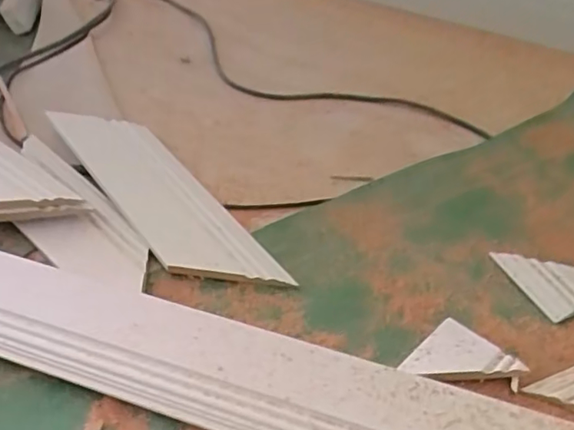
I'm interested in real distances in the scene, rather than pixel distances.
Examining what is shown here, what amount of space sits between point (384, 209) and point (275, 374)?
24.9 cm

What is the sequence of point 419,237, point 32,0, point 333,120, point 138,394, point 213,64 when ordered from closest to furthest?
point 138,394
point 419,237
point 333,120
point 213,64
point 32,0

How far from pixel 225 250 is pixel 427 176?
263mm

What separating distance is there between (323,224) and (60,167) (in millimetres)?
342

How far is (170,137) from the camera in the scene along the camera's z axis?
781 millimetres

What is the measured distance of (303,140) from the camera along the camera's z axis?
0.750 metres

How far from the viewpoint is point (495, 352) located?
0.514 m

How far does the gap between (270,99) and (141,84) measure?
22.1cm

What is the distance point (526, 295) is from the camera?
576 millimetres

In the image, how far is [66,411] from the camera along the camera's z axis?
0.511 m

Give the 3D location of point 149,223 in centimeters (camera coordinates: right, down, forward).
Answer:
(-15.5, 0.9, 64.1)

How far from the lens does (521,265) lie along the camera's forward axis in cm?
59.4

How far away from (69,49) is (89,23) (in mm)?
70

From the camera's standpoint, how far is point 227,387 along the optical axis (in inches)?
19.63

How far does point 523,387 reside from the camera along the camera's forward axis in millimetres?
507

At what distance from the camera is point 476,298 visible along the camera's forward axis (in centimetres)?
58.0

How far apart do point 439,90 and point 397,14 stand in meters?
0.139

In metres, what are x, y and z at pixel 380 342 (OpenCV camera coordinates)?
(0.090, 0.122, 0.545)

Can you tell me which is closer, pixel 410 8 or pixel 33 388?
pixel 33 388

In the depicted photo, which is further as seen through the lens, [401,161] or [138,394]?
[401,161]

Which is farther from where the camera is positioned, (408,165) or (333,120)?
(333,120)

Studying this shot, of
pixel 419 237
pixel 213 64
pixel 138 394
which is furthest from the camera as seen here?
pixel 213 64

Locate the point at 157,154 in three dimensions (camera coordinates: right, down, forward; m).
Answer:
(-0.165, -0.076, 0.723)
